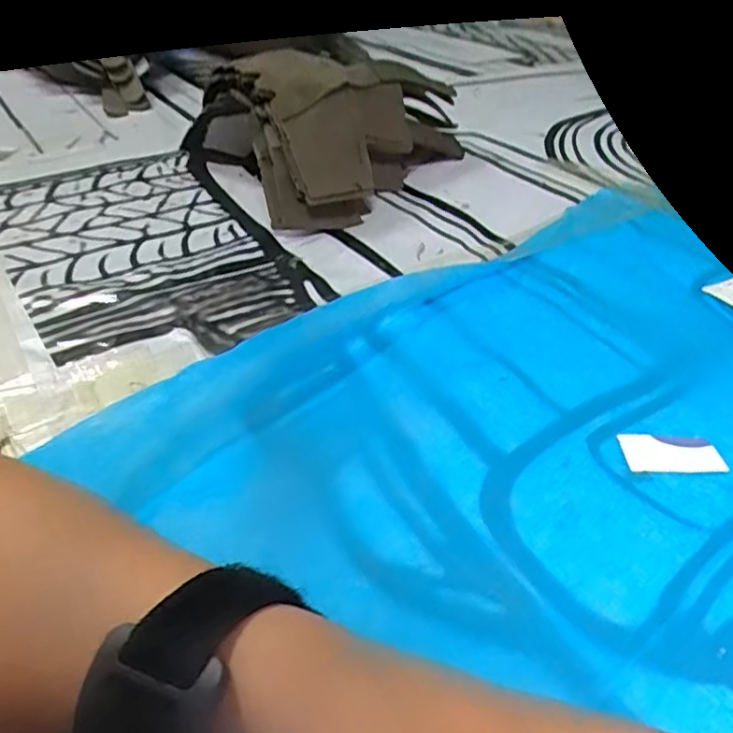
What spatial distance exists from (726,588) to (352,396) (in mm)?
178

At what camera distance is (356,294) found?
1.127 feet

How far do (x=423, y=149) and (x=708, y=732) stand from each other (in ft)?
1.72

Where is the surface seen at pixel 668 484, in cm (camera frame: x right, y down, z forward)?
(13.5, 5.3, 27.7)

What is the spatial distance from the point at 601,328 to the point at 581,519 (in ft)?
0.51

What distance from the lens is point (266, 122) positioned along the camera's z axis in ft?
1.52

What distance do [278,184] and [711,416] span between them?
0.32 metres

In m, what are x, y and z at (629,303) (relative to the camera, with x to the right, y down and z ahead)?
(0.169, -0.040, 0.397)

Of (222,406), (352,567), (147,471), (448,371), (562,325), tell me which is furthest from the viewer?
(562,325)

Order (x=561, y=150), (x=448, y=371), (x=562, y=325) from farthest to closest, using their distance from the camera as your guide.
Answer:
(x=561, y=150) > (x=562, y=325) > (x=448, y=371)

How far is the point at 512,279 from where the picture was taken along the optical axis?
413 millimetres

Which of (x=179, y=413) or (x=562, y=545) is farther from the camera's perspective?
(x=179, y=413)

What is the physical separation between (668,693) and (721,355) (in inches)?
8.33

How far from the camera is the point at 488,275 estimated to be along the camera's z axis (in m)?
0.41

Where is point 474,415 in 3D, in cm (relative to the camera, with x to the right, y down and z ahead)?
(5.4, 2.4, 30.7)

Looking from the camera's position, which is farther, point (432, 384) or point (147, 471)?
point (432, 384)

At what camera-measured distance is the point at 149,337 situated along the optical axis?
0.37m

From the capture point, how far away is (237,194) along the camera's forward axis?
582 mm

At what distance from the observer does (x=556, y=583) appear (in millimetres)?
234

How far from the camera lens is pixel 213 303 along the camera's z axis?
0.39 meters

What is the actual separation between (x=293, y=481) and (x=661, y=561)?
0.15 metres

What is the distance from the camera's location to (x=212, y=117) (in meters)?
0.56

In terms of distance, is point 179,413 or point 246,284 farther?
point 246,284
